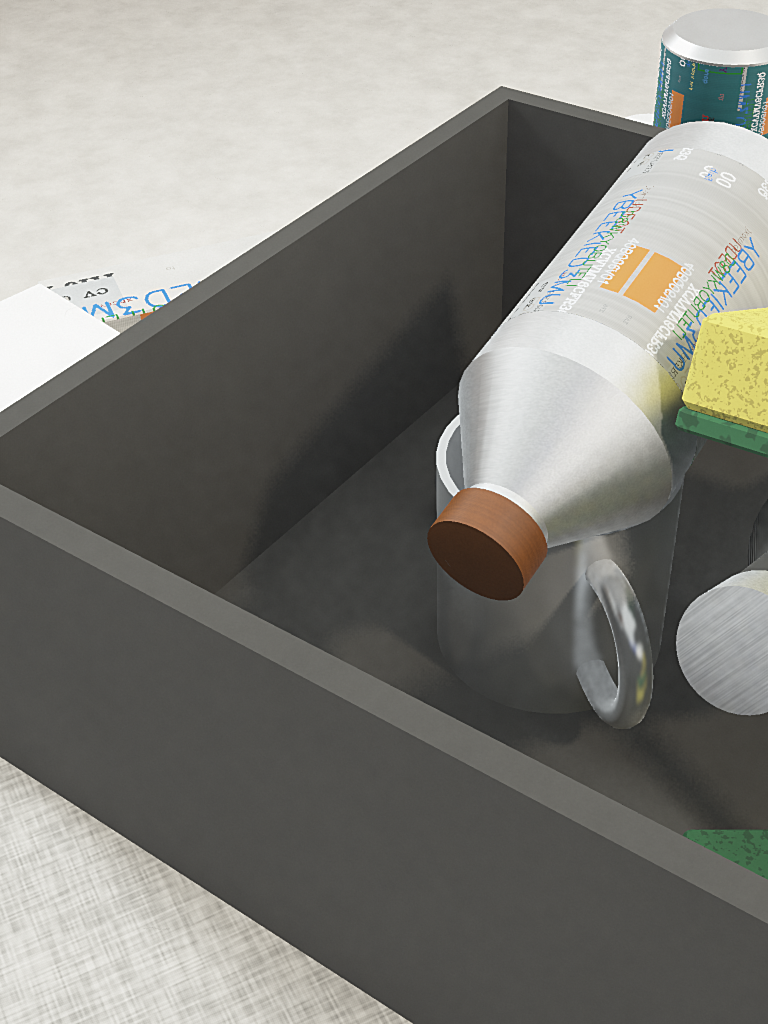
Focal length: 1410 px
Which lies at the greater depth: pixel (547, 487) or pixel (93, 522)?
Answer:
Pixel (93, 522).
Length of the straight line joining pixel (547, 487) and the bottle at pixel (605, 360)? Don't use digits.
Answer:
Four centimetres.
how about the bottle at pixel (605, 360), is it farther than 26 centimetres from the camera
Answer:
Yes.
Camera-wise, pixel (149, 711) or pixel (718, 596), which is closer?
Answer:
Pixel (718, 596).
Quick one: pixel (438, 985) nearer the lens than pixel (563, 703)?
Answer:
Yes.
